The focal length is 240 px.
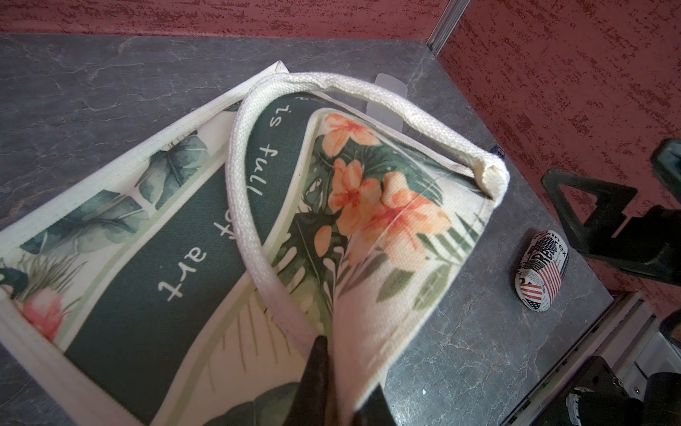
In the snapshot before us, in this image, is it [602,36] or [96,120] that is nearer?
[96,120]

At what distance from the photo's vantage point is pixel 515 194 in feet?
1.671

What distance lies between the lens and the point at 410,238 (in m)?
0.082

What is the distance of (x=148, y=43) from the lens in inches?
15.73

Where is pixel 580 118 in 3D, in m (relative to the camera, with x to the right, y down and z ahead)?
(0.501, -0.178, 0.491)

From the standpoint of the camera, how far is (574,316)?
0.412 meters

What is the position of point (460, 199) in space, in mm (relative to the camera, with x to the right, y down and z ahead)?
(48, -4, 94)

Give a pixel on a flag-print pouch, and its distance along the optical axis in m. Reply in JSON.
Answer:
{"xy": [542, 273], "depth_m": 0.379}

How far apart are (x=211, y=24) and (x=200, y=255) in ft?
1.578

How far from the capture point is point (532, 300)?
1.216 feet

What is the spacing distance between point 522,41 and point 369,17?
13.98 inches

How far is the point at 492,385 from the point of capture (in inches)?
12.68

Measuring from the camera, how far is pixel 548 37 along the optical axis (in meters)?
0.504

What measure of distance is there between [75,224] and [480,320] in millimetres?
496

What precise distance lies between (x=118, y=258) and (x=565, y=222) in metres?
0.402

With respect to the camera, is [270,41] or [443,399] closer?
[443,399]

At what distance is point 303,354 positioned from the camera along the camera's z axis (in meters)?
0.102

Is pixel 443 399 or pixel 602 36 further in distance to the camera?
pixel 602 36

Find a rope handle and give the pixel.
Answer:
(250, 220)
